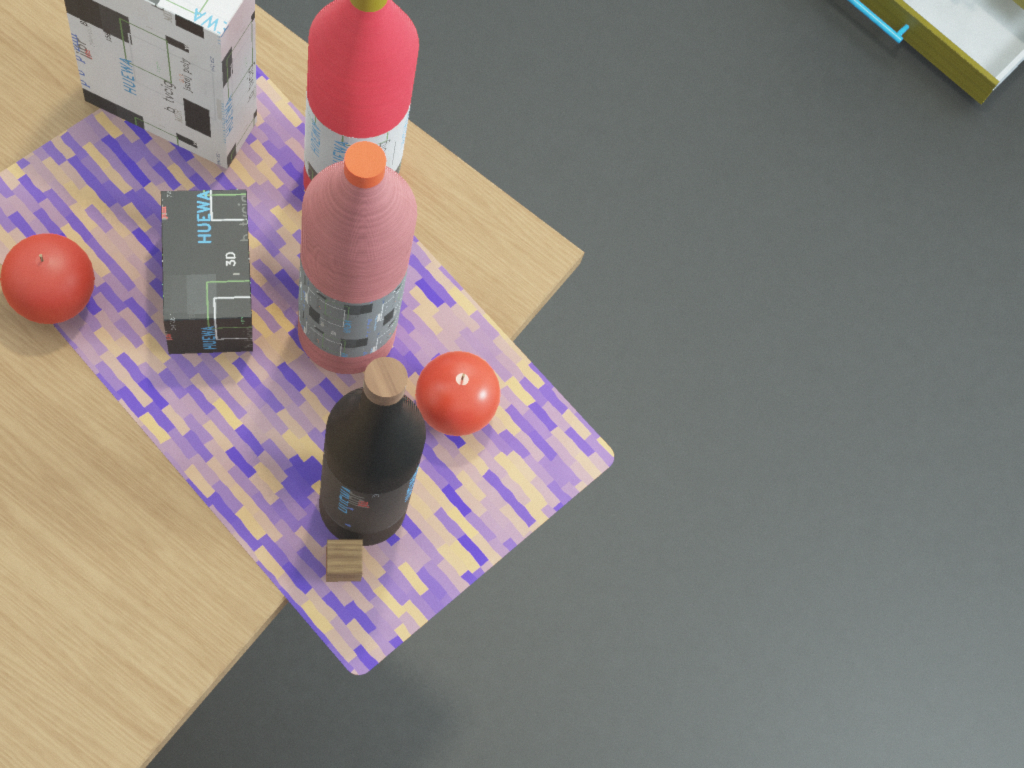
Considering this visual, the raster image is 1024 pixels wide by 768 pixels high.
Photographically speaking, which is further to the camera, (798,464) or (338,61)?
(798,464)

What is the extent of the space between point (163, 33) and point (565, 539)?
1.146 m

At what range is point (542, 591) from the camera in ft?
7.315

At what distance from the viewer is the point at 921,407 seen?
241.7 cm

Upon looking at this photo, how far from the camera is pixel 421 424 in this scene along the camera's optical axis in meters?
1.197

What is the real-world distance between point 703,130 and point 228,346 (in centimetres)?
133.1

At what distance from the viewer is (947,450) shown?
239.7 cm

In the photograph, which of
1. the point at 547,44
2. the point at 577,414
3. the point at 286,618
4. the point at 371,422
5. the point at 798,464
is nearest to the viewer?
the point at 371,422

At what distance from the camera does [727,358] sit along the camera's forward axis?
94.54 inches

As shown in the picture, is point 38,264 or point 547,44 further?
point 547,44

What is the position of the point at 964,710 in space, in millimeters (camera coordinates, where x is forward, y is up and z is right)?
(2253, -464, 643)

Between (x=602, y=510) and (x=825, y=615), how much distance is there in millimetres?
353

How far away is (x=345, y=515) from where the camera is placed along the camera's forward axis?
1.286m

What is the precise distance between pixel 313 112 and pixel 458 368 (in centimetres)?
24.7

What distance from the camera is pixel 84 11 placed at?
4.353ft

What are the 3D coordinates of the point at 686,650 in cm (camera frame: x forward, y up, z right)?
(222.8, -37.4, 24.5)

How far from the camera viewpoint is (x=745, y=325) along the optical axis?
2426 mm
